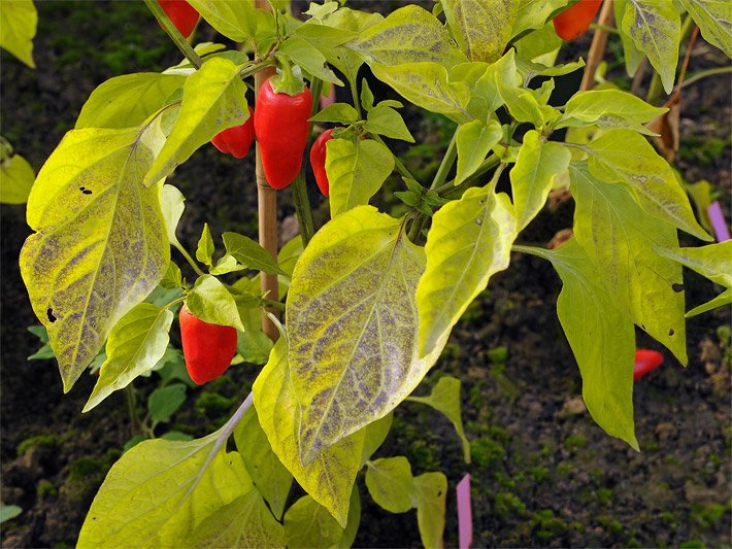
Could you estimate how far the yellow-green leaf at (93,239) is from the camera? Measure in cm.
52 centimeters
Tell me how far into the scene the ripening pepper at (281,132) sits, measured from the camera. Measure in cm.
53 centimeters
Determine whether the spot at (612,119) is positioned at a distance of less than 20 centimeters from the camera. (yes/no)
No
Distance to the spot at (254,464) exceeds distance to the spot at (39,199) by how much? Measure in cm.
14 centimeters
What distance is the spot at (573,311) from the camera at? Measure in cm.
58 centimeters
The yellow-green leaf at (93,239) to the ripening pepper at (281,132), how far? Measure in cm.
9 centimeters
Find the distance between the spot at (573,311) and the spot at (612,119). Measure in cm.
11 centimeters
